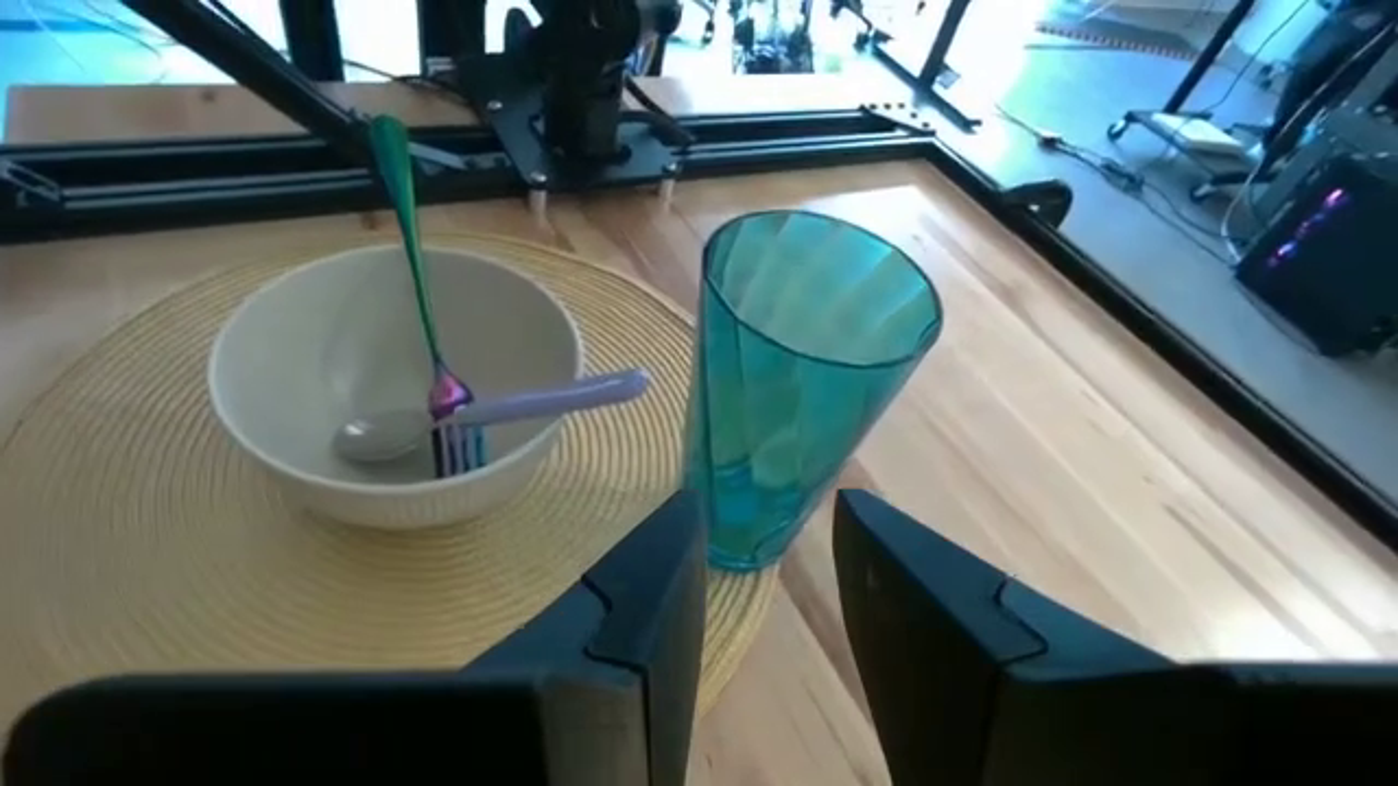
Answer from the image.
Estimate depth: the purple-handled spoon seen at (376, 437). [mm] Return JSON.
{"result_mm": 334}

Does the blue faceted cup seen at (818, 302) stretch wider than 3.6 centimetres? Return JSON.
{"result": true}

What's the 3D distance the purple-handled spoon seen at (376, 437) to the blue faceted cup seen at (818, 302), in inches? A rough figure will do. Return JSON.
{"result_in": 8}

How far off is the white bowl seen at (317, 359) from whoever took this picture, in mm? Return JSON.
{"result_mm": 340}

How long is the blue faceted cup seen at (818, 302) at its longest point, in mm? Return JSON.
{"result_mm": 140}

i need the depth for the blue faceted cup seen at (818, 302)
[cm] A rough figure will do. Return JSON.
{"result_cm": 30}

